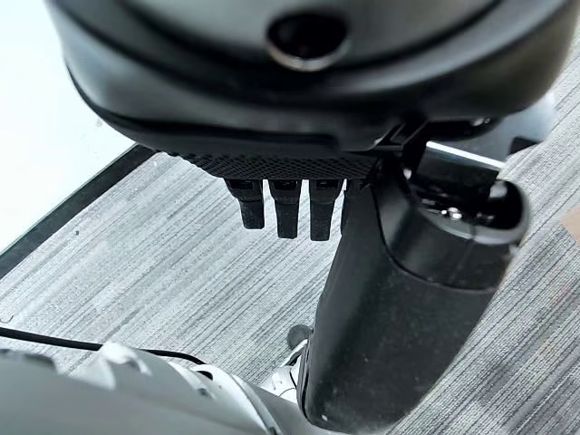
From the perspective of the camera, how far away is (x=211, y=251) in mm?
604

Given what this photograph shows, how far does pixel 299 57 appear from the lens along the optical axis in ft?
0.15

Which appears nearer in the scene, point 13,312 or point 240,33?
point 240,33

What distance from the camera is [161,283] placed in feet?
1.97

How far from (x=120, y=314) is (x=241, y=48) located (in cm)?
70.8

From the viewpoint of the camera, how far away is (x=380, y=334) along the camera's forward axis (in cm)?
6.7

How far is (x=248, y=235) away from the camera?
603 millimetres

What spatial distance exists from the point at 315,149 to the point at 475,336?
1.846 feet

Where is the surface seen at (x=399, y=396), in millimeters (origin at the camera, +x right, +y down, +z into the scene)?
(27, 47, 76)

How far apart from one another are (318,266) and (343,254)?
49.4 cm

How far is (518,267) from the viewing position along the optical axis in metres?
0.51

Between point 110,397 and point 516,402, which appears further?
point 516,402

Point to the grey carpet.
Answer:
(136, 263)

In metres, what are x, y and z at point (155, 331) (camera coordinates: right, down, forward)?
(-0.310, 0.216, 0.572)

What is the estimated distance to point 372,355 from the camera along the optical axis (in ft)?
0.23

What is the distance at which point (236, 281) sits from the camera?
1.894 feet

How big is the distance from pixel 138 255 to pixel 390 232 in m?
0.70

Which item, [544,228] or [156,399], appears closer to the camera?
[156,399]
